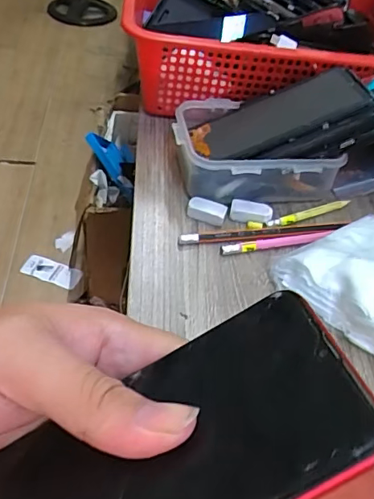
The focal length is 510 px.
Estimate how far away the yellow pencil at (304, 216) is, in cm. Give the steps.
Edge pixels: (246, 228), (348, 203)
True size parallel to the image plane: about 9.0 cm
Apparent size = sqrt((348 - 246)^2 + (228 - 203)^2) = 105 px
Distance = focal length * true size / apparent size = 510 * 9.0 / 105 = 43.7 cm
